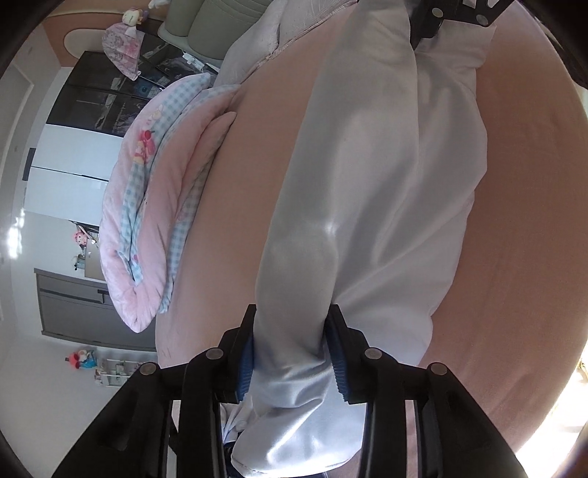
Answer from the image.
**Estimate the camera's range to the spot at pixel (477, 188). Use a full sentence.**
The scene depth at the spot at pixel (477, 188) is 12.2 cm.

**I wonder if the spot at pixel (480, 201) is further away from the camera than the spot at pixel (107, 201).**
No

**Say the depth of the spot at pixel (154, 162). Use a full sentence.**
The distance between the camera and the spot at pixel (154, 162) comes out to 60.5 cm.

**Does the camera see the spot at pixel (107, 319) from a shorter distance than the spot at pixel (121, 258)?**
No

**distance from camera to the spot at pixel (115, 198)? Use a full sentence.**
The spot at pixel (115, 198) has a depth from the camera of 56.9 cm.

